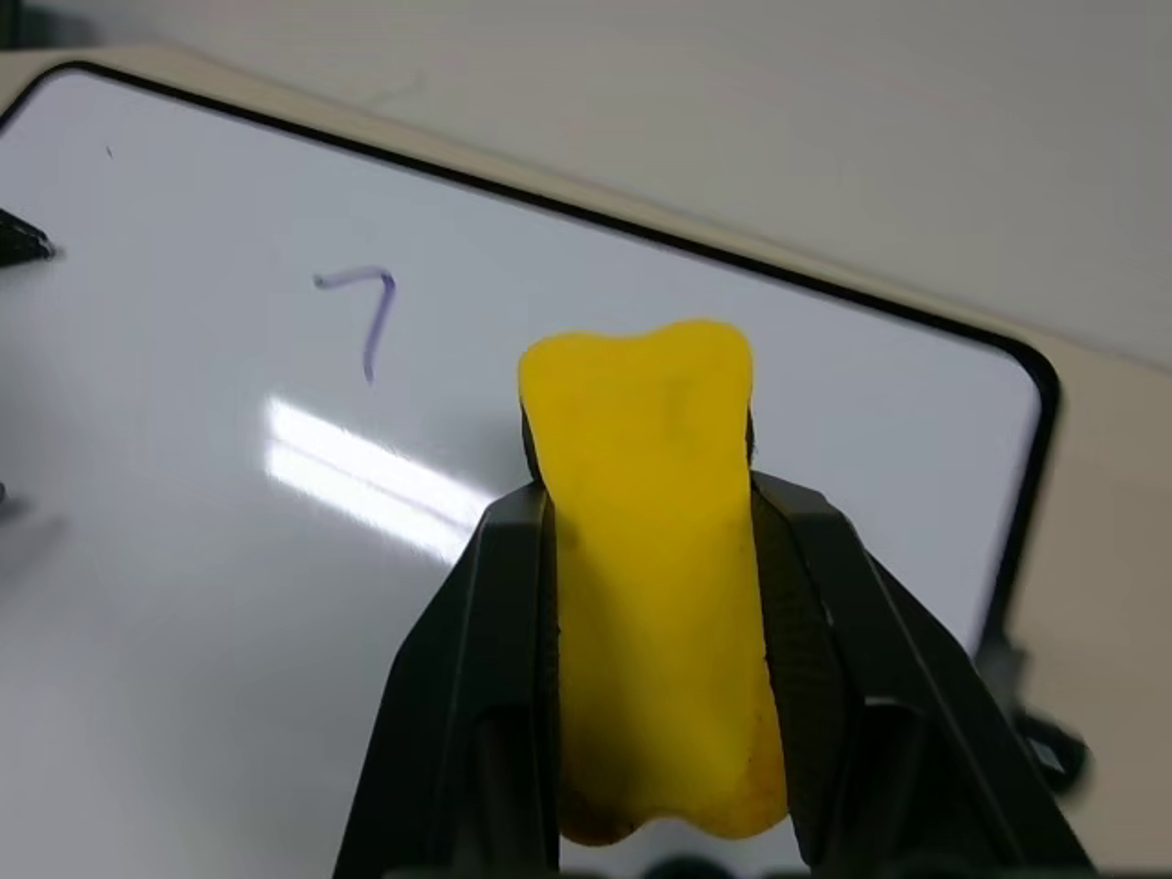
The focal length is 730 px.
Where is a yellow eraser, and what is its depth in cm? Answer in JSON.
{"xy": [649, 552], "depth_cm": 9.3}
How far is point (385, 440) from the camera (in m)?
0.160
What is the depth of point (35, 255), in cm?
19.0
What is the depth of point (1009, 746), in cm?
6.0
